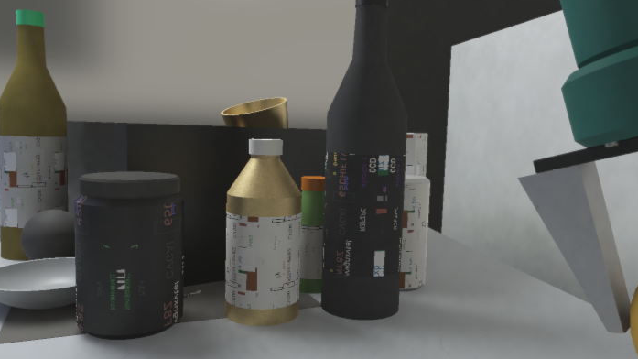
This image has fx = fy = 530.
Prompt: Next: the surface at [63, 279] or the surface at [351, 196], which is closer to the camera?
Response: surface at [351, 196]

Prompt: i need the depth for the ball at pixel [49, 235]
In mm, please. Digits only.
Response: 593

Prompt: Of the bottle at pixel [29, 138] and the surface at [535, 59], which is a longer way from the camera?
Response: surface at [535, 59]

